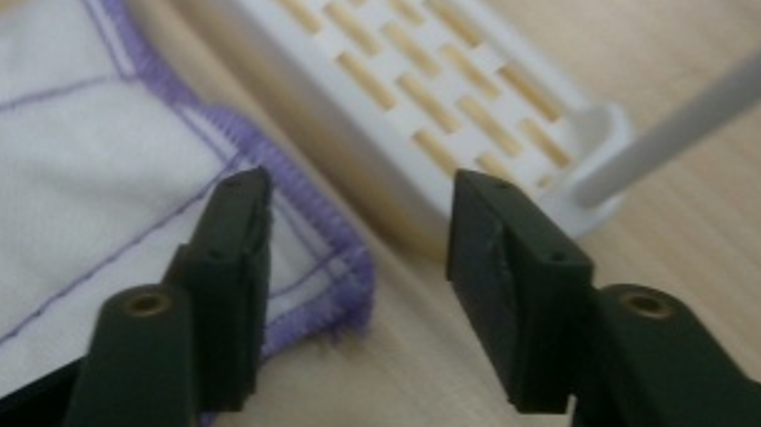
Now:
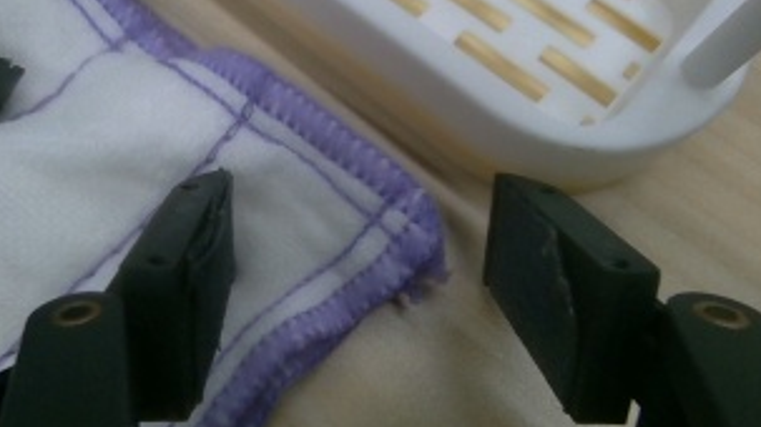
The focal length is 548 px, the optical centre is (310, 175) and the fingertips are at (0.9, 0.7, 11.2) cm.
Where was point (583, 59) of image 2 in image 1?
[510, 166]
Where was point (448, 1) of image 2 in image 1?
[412, 102]
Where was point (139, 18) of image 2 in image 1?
[154, 67]
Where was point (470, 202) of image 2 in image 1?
[406, 266]
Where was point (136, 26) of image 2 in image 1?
[150, 72]
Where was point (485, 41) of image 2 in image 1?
[437, 140]
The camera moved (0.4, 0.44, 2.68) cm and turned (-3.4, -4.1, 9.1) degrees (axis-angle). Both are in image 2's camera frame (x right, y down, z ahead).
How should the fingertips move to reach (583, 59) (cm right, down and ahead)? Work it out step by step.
In image 1: (510, 166)
Lens distortion: small
Without the rotation = (510, 166) rotated by (3.4, 4.1, -9.1) degrees = (550, 97)
Disparity in y = 97 − 59 = 38 px
Pixels from centre = 97 − 175 = -78 px
Depth = (focal length × move down − pixels from centre × move ahead) / disparity = (548 × 0.44 − (-78) × 2.68) / 38 = (241.12 − (-209.04)) / 38 = 450.16 / 38 = 11.8 cm
Right of the camera = (x − centre x) × depth / focal length = (583 − 310) × 11.8 / 548 = 5.9 cm
Down from the camera = (y − centre y) × depth / focal length = (59 − 175) × 11.8 / 548 = -2.5 cm
From the fingertips = (right, down, depth) − fingertips = (5.9, -2.5, 11.8) − (0.9, 0.7, 11.2) = (5.0, -3.2, 0.6) cm
Between the fingers? no
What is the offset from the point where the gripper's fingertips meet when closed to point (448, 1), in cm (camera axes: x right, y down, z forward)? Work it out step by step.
In image 1: (412, 102)
Lens distortion: small
Without the rotation = (412, 102) rotated by (3.4, 4.1, -9.1) degrees = (438, 48)
Disparity in y = 48 − 1 = 47 px
Pixels from centre = 48 − 175 = -127 px
Depth = (focal length × move down − pixels from centre × move ahead) / disparity = (548 × 0.44 − (-127) × 2.68) / 47 = (241.12 − (-340.36)) / 47 = 581.48 / 47 = 12.4 cm
Right of the camera = (x − centre x) × depth / focal length = (448 − 310) × 12.4 / 548 = 3.1 cm
Down from the camera = (y − centre y) × depth / focal length = (1 − 175) × 12.4 / 548 = -3.9 cm
From the fingertips = (right, down, depth) − fingertips = (3.1, -3.9, 12.4) − (0.9, 0.7, 11.2) = (2.2, -4.6, 1.2) cm
Between the fingers? no
